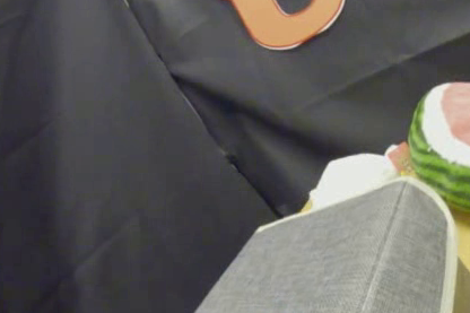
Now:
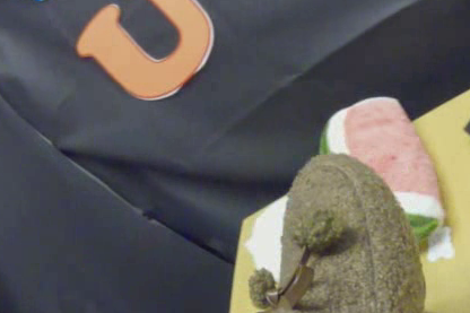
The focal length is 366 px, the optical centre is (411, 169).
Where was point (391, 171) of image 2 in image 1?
out of view
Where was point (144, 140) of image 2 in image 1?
[248, 88]
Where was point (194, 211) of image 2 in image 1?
[272, 166]
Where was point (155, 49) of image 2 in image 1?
[288, 4]
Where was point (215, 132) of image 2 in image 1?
[319, 95]
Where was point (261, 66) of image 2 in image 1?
[382, 40]
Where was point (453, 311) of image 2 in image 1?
out of view
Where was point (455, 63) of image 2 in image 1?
out of view
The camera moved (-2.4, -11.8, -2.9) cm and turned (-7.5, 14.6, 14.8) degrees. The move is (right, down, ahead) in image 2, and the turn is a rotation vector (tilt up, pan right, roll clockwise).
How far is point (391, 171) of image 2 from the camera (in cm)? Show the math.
Match in image 1: out of view, so can't triangulate
Estimated depth: about 45.9 cm
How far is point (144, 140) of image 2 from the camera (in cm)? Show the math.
Match in image 1: (248, 88)
Lens distortion: too large to triangulate
Estimated depth: about 71.6 cm
